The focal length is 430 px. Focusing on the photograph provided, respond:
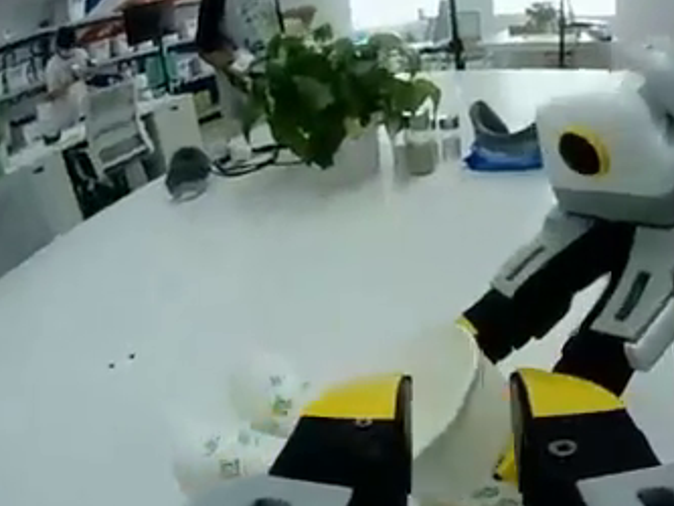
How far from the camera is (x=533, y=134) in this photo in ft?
2.355

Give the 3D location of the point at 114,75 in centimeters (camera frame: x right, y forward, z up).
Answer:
(-272.1, 420.2, 180.6)

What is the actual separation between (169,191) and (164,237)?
191mm

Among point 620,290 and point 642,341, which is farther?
point 620,290

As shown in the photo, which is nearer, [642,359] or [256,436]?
[642,359]

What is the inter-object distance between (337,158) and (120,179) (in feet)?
8.284

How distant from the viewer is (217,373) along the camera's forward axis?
47.0 centimetres

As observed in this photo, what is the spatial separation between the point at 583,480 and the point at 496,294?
160mm

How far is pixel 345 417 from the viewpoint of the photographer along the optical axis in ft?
0.305

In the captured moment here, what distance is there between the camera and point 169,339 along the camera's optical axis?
537mm

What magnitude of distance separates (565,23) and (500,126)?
2.526 metres

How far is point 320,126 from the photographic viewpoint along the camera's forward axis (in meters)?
0.773

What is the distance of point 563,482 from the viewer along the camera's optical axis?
62 millimetres

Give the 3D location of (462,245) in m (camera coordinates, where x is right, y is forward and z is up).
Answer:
(0.175, 0.586, 0.009)

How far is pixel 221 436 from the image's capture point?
1.041ft

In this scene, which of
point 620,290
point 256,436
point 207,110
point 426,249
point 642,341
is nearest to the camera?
point 642,341

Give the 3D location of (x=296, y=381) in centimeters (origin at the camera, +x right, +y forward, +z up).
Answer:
(-3.9, 35.5, -10.9)

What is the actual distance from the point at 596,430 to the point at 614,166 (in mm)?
127

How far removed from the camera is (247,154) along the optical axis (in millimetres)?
1137

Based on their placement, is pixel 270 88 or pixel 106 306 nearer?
pixel 106 306

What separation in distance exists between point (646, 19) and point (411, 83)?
498.7 cm

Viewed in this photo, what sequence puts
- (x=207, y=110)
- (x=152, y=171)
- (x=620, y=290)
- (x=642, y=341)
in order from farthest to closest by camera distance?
(x=207, y=110)
(x=152, y=171)
(x=620, y=290)
(x=642, y=341)

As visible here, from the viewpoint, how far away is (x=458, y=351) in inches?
6.32
